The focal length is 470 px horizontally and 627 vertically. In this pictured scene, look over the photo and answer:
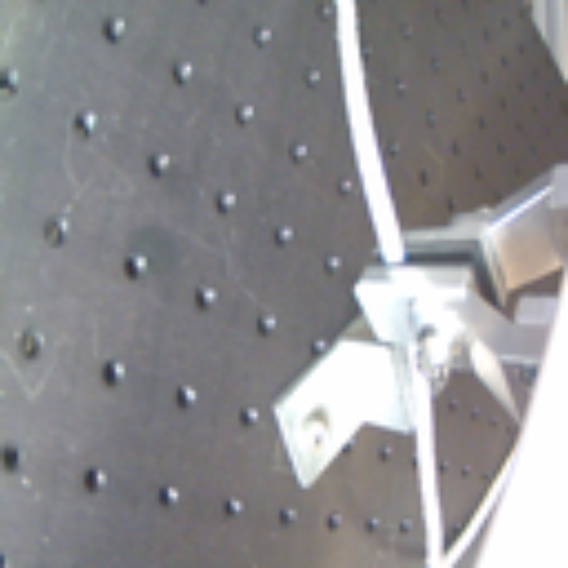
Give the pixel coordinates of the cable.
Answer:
(374, 188)

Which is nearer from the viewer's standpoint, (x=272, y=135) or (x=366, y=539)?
(x=272, y=135)

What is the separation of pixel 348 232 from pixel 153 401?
9.3 centimetres

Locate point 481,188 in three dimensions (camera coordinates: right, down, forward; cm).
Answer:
(11.7, -4.1, 25.3)

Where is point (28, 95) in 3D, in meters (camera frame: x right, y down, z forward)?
(-0.072, -0.040, 0.116)

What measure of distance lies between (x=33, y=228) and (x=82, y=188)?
0.02 meters

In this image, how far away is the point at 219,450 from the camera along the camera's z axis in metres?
0.15

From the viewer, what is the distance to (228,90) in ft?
0.51

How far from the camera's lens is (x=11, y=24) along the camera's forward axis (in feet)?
0.37

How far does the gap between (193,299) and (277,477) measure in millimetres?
59

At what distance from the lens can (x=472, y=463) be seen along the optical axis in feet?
0.81

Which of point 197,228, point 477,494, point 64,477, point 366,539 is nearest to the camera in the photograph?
point 64,477

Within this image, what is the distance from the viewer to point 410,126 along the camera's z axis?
21.3 cm

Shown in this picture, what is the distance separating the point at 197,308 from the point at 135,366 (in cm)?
2.5

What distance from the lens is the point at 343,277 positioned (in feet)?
0.61

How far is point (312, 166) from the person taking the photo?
6.96 inches

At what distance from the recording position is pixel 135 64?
13.5 centimetres

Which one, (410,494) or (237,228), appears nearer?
(237,228)
